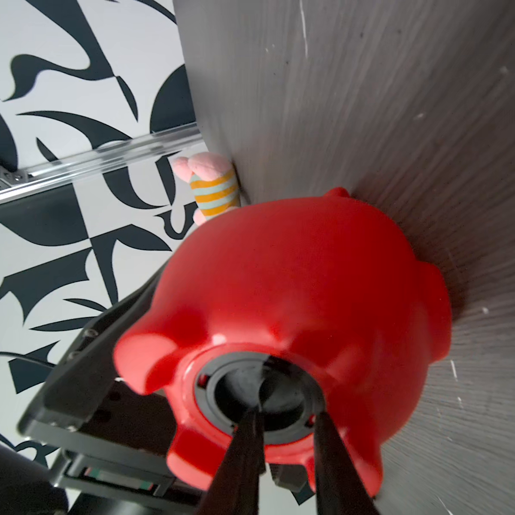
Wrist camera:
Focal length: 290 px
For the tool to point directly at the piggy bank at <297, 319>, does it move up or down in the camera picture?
up
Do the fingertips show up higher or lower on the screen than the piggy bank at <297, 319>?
lower
